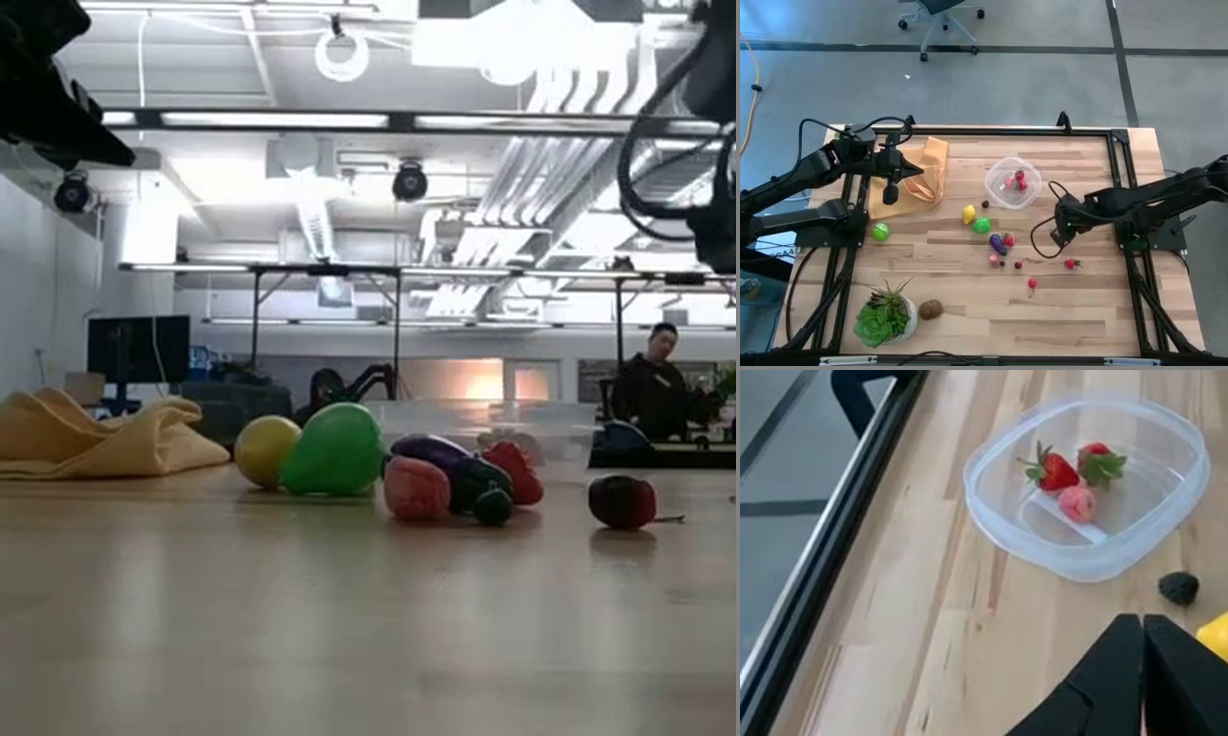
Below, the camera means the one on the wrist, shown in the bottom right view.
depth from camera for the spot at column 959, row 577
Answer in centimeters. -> 45 cm
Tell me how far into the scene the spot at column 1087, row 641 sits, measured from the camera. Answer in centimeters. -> 37 cm
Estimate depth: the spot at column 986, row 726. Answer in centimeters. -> 36 cm
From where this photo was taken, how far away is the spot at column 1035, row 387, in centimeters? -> 60 cm
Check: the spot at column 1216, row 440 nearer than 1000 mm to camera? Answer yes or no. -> yes
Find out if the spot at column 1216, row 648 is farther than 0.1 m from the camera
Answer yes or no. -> yes
